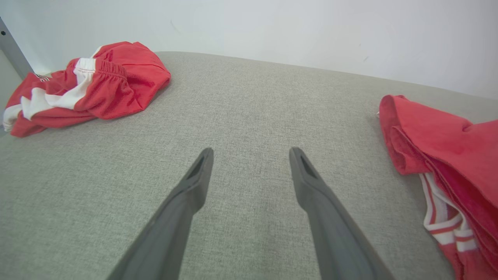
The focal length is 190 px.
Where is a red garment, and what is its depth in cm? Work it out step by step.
Position in the image: (106, 86)
Opposite edges: (77, 58), (91, 119)
Span in the image = sqrt((91 - 77)^2 + (119 - 58)^2) = 63 px
Actual span: about 6.6 cm
Distance = focal length * actual span / span in the image = 190 * 6.6 / 63 = 19.9 cm
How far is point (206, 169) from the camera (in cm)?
9.5
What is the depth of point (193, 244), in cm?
14.2
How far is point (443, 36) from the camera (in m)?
0.476
